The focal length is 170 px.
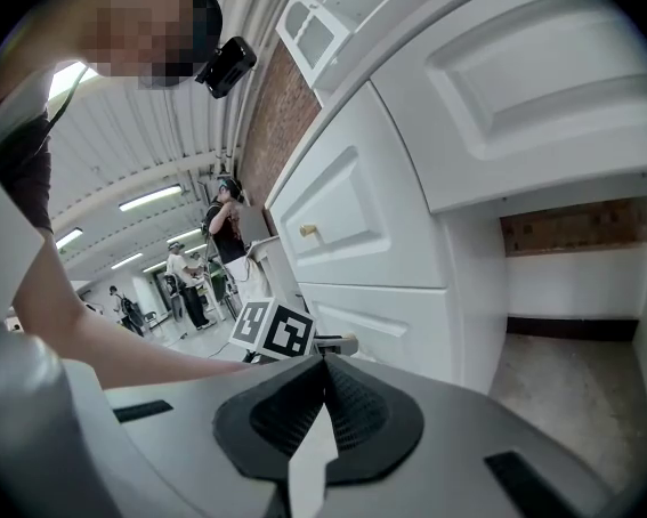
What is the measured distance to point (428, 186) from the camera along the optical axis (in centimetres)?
12.6

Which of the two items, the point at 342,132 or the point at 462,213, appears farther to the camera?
the point at 342,132

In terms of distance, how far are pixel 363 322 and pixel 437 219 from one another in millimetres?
200

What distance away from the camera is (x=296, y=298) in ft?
3.489

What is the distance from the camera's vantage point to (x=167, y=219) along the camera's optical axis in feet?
12.099

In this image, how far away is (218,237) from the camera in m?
1.412

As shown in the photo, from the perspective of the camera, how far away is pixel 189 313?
2300mm

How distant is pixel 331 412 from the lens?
84 mm

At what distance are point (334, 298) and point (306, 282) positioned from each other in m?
0.116

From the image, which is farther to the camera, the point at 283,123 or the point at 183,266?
the point at 183,266

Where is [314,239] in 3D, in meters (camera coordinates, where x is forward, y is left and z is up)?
(0.310, 0.016, 0.036)

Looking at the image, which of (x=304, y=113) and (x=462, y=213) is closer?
(x=462, y=213)

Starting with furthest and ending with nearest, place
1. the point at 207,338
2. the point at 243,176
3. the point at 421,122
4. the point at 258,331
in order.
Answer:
1. the point at 243,176
2. the point at 207,338
3. the point at 258,331
4. the point at 421,122

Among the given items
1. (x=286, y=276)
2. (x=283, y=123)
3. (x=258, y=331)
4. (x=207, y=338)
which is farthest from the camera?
(x=207, y=338)

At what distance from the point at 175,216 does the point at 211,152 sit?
8.112 ft

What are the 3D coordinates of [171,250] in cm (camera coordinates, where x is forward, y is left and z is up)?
(230.0, 248.2, 17.3)

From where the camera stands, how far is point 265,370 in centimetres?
7.9

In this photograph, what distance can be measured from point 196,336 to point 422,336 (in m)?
3.060

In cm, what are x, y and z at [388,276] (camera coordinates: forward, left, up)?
(19.5, -7.7, -2.0)

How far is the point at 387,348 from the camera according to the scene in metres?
0.239

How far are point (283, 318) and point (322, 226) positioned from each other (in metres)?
0.157

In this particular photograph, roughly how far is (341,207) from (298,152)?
119mm

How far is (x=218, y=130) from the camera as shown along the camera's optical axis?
1769 mm
